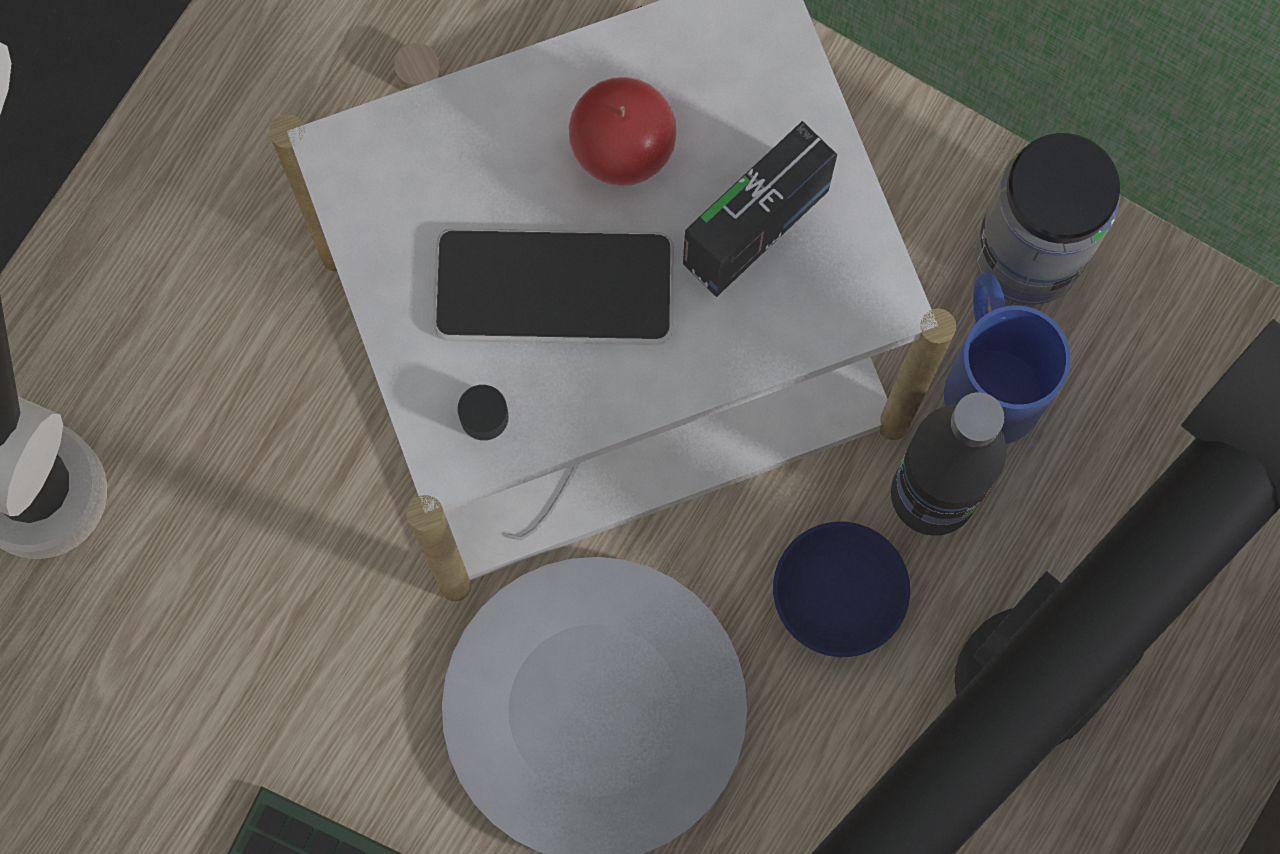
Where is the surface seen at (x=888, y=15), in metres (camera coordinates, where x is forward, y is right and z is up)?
(2.425, 0.240, 0.397)

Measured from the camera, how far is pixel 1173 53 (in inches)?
85.00

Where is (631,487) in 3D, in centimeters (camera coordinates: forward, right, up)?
(171.7, -0.6, -4.1)

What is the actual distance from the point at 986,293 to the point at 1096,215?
0.401 feet

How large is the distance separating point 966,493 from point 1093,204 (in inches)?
8.14

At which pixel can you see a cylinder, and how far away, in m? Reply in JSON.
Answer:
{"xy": [416, 65], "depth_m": 1.776}

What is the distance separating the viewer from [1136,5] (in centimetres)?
211.9

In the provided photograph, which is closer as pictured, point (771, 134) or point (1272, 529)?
point (771, 134)

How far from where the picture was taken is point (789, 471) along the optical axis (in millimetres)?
1738

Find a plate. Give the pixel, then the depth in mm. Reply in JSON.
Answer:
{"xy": [594, 708], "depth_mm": 1697}

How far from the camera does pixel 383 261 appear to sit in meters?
1.497

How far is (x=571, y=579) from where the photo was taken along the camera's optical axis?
1.705 meters

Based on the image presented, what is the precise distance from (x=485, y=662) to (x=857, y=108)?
1.564 feet

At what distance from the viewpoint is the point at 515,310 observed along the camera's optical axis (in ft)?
4.863

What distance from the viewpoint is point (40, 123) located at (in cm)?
259.4

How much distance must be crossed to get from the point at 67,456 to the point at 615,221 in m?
0.446

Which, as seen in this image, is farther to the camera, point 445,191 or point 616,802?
point 616,802

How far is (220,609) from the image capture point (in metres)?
1.715
